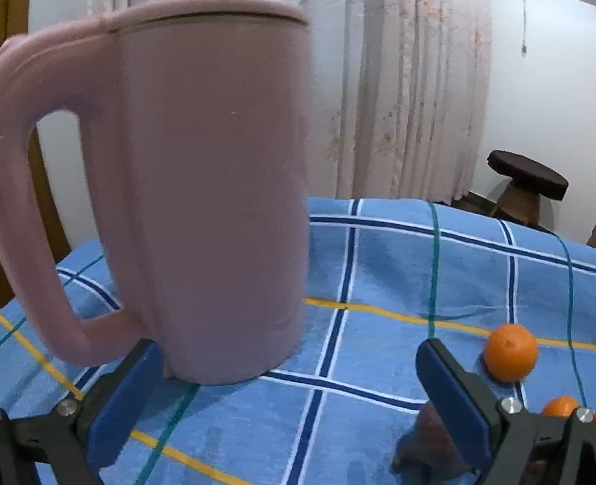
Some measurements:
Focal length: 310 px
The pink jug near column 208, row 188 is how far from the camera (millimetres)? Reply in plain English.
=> Its depth is about 123 millimeters.
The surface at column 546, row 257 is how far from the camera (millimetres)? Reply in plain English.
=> Its depth is about 222 millimeters.
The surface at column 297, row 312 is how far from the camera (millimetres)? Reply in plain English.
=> Its depth is about 200 millimeters.
